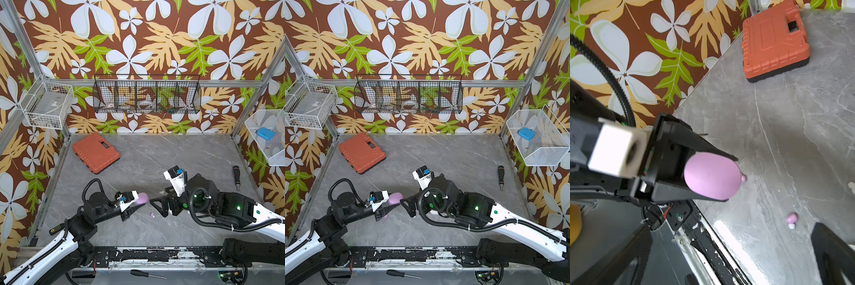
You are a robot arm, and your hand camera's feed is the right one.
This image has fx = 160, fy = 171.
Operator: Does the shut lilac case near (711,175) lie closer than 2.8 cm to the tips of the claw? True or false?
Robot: False.
